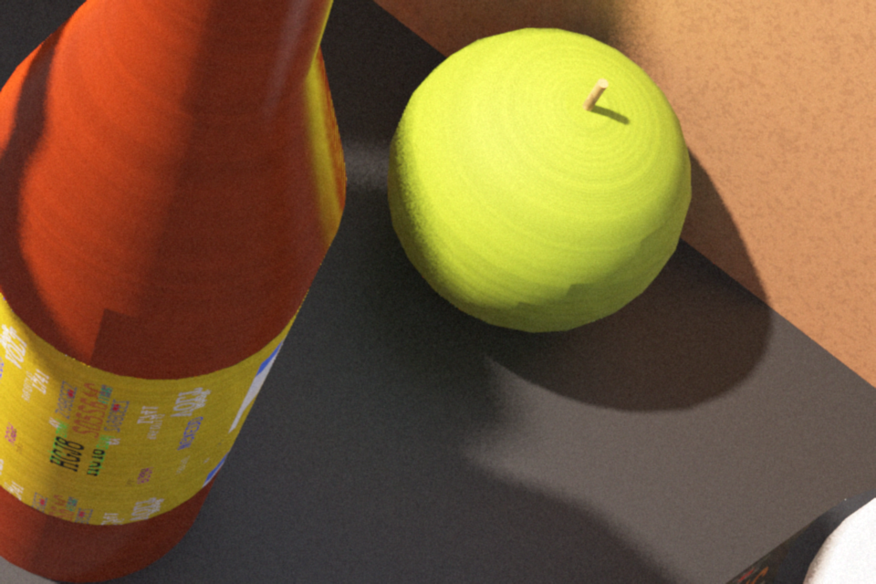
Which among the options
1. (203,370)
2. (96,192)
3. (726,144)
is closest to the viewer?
(96,192)

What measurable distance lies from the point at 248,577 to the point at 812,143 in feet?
0.567

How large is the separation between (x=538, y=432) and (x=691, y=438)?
42 mm

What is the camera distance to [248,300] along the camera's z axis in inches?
11.22

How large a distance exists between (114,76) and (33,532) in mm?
151

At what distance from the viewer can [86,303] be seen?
281mm

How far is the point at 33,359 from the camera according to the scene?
1.009 feet

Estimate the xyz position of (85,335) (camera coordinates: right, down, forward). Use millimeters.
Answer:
(-58, 7, 291)

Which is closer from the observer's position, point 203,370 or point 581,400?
point 203,370

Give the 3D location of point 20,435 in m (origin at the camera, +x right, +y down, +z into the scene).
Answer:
(-0.080, 0.027, 0.337)

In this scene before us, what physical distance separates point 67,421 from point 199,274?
2.38 inches

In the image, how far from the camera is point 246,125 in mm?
258

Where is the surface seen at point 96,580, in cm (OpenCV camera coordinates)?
(-7.7, 6.5, 40.0)

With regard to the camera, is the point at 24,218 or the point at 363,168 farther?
the point at 363,168

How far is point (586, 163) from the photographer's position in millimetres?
407

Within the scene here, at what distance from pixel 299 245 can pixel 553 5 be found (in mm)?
190

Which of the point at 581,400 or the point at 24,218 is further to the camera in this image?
the point at 581,400

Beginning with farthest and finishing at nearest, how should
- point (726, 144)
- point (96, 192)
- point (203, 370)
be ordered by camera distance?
point (726, 144), point (203, 370), point (96, 192)

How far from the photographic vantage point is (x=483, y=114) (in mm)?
411

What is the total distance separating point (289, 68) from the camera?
25.1cm

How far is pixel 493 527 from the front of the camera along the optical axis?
1.426 feet

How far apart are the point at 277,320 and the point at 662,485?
17.9cm

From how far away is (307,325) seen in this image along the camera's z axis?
445 mm
